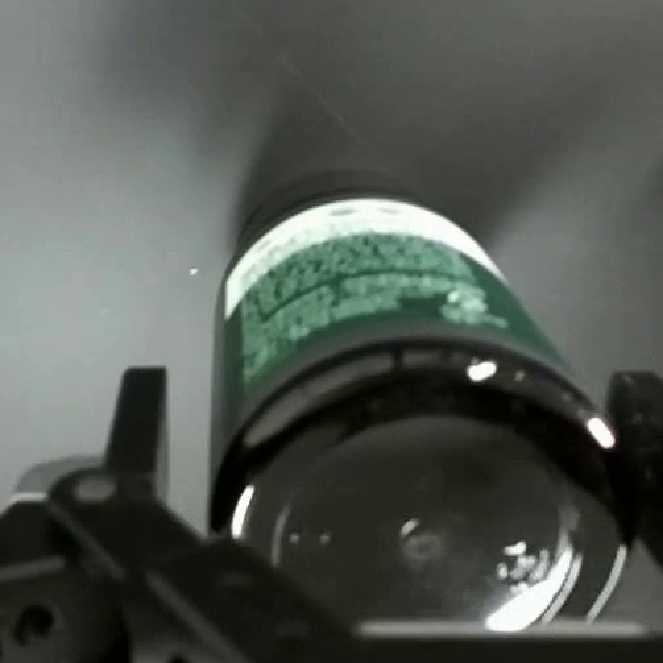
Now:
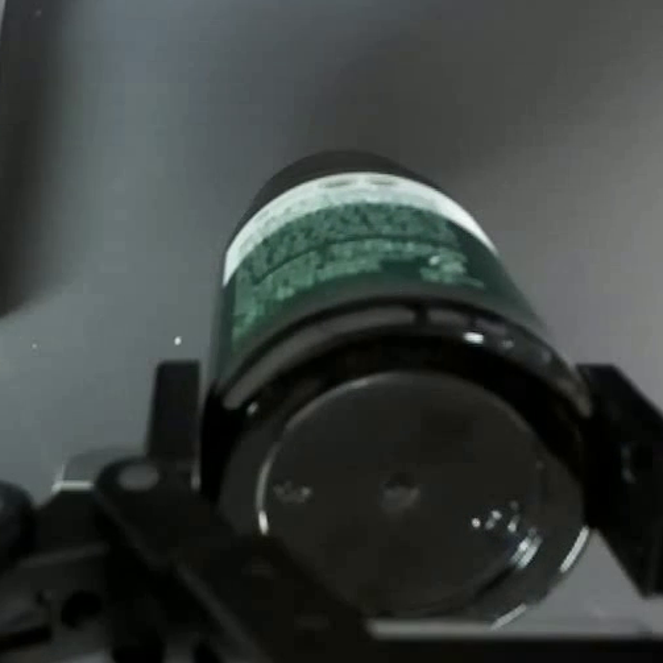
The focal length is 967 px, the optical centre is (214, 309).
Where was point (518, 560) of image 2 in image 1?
moved
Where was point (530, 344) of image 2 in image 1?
moved
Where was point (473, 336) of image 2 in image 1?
moved
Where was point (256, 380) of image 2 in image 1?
moved
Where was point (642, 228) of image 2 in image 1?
out of view
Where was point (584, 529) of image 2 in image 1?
on the gripper
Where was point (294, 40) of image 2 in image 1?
out of view
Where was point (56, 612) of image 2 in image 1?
on the gripper
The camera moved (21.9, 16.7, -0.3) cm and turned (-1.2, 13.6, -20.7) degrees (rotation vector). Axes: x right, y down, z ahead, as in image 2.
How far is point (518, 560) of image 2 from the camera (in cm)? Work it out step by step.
Match in image 1: it moved, so can't triangulate
Depth ≈ 15.4 cm
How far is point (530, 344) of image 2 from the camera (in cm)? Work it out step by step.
Match in image 1: it moved, so can't triangulate
Depth ≈ 14.7 cm
